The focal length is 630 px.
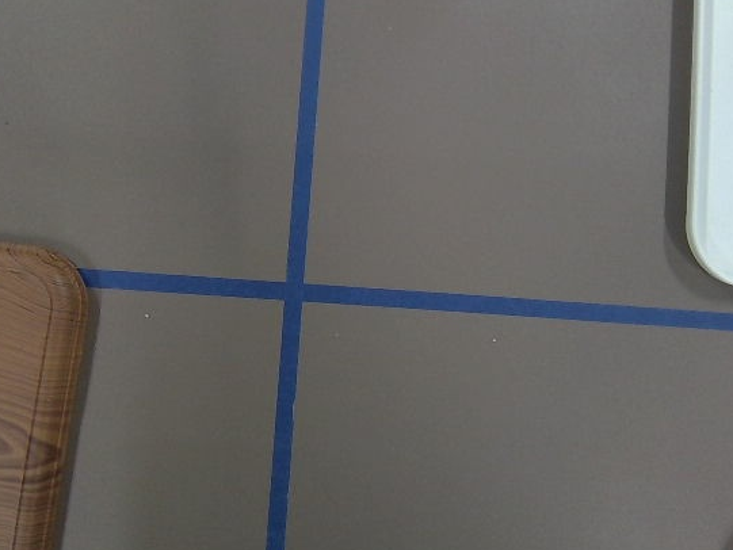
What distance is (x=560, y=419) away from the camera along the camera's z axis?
35.0 cm

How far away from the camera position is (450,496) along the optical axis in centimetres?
34.6

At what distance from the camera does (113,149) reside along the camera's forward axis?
348mm

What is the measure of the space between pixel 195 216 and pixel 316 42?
0.119 metres

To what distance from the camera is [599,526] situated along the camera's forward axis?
0.348 metres

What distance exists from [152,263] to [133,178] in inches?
1.90

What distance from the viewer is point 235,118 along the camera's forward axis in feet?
1.153

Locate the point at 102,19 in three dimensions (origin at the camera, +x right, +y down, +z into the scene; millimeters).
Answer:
(-147, -143, 351)

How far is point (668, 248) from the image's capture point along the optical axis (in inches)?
14.02

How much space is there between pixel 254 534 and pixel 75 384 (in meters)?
0.125

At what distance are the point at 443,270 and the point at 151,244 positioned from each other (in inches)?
6.38

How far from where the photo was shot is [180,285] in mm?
347

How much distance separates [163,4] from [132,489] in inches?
10.53

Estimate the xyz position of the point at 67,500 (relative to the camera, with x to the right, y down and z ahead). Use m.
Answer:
(-0.160, 0.121, 0.339)

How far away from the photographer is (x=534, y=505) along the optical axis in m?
0.348

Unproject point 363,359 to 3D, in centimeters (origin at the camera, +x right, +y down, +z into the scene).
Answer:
(-0.1, 4.7, 34.8)

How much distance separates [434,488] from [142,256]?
204 millimetres

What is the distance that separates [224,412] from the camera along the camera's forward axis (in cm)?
34.4
